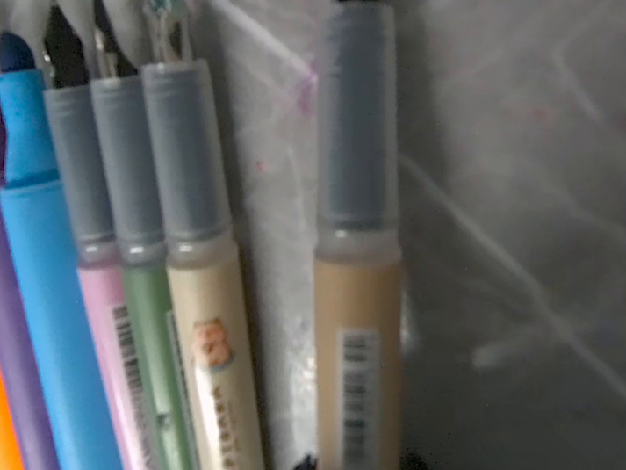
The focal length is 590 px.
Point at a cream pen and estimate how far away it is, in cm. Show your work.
Position in the image: (205, 279)
Endpoints: (172, 297), (242, 288)
Span in pixels = sqrt((242 - 172)^2 + (297 - 288)^2) = 71 px
Real span ≈ 1.2 cm
Distance from the camera = focal length * real span / span in pixels = 590 * 1.2 / 71 = 10.0 cm
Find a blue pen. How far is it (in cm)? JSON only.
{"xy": [36, 206], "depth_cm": 11.0}
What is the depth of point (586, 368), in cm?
8.0
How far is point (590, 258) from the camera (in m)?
0.077
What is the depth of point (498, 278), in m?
0.083
